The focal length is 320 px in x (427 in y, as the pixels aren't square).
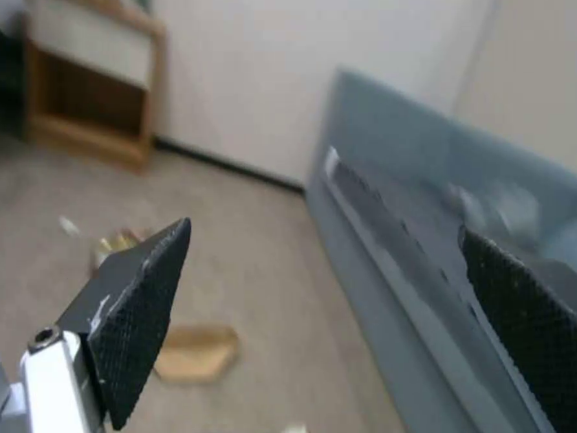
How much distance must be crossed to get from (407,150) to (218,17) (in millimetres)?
1021

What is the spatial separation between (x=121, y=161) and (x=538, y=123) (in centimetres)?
172.0

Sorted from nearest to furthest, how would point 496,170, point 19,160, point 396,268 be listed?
point 396,268
point 19,160
point 496,170

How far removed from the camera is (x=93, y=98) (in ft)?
4.17

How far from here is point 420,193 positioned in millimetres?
1341

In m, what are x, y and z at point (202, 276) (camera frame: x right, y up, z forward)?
(-0.250, -0.132, 0.920)

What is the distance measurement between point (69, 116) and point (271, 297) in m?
1.00

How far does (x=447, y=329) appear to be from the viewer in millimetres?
673

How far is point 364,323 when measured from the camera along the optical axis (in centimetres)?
99.9

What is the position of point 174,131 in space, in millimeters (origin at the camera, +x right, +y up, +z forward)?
(-544, 302, 1510)

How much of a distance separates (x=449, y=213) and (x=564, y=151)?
466mm

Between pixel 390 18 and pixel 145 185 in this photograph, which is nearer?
pixel 145 185

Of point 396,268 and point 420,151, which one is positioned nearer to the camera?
point 396,268

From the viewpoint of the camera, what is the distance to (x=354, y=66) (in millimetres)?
1594

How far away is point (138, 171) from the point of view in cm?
124.7

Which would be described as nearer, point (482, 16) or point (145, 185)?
point (145, 185)

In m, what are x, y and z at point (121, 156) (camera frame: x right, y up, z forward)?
(-0.645, 0.172, 1.219)

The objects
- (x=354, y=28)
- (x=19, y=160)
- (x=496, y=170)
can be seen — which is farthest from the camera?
(x=354, y=28)

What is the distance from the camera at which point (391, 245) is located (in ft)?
2.97

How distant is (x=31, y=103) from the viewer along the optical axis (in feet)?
3.51

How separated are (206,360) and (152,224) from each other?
0.48m

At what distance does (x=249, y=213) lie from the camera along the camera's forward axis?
4.466 feet

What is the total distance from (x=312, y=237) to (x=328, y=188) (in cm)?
17.8
